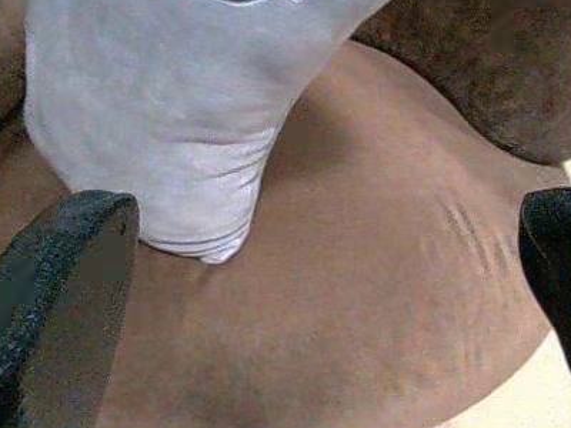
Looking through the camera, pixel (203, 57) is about 13 inches away.
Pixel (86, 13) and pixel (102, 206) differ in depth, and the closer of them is pixel (102, 206).
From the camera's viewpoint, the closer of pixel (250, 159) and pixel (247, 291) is pixel (250, 159).
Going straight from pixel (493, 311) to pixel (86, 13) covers 18 inches.
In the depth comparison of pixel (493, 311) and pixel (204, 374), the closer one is pixel (204, 374).
